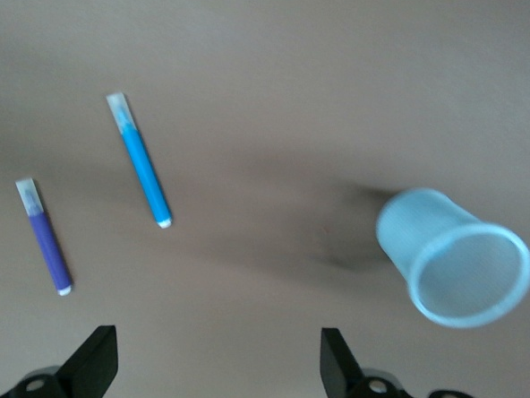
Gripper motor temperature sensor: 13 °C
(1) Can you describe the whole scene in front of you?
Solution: A light blue cup sits on the right side of a plain greyish surface, casting a soft shadow. Two capped markers, one bright blue and one purple, lie on the left. Two dark gripper fingers are visible along the bottom edge.
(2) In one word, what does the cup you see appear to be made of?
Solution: Plastic
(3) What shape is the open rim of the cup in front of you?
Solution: The rim of the cup is round.
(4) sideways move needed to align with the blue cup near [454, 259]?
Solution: right: 216 mm
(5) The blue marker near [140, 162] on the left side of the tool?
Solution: yes
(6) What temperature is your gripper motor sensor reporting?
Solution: The gripper motor temperature sensor reads 13 °C.
